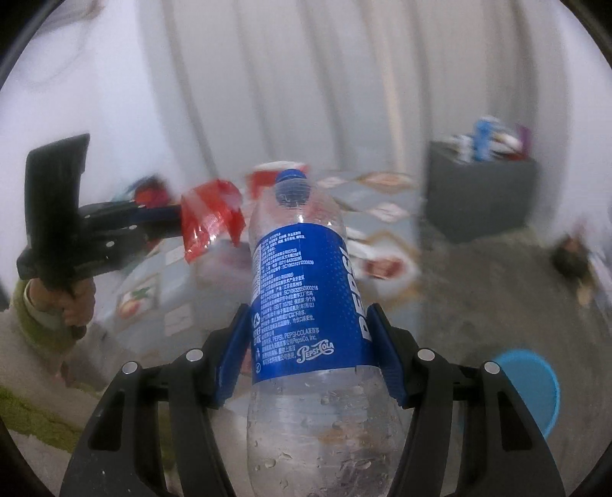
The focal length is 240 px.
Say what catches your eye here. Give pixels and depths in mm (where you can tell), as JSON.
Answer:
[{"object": "empty clear Pepsi bottle", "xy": [306, 291]}, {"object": "grey cabinet", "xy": [482, 199], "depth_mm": 796}, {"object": "blue bin", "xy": [536, 386]}]

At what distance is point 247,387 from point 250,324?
0.157 metres

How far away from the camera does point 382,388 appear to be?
75mm

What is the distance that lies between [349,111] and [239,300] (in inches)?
42.17

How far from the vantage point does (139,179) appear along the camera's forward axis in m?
1.237

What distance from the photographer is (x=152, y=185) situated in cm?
120.6

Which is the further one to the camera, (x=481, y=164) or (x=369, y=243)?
(x=481, y=164)

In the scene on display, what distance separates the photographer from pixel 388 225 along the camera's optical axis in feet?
1.255

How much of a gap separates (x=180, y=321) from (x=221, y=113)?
1344 mm

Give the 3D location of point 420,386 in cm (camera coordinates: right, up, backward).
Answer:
(3.6, -4.4, -6.3)

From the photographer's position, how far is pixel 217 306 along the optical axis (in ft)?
1.037

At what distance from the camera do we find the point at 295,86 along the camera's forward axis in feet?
3.379

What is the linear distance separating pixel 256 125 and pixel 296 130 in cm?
24.7

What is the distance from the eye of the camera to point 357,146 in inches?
43.55

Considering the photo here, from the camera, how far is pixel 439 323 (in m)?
0.677

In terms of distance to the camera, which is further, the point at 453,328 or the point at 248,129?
the point at 248,129

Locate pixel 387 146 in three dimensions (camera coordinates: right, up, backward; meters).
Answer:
(0.367, 0.517, -1.035)

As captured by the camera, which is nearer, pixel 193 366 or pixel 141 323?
pixel 193 366
